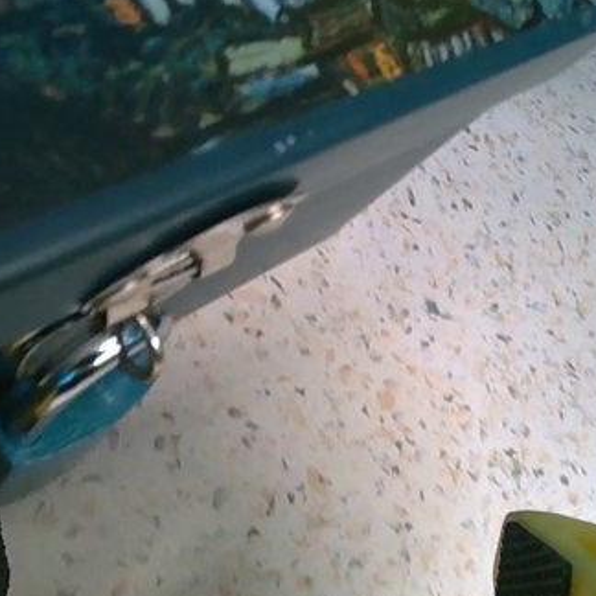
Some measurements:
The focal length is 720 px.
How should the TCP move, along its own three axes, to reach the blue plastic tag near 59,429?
left: 0.8 inches, up: 0.8 inches, back: 0.1 inches

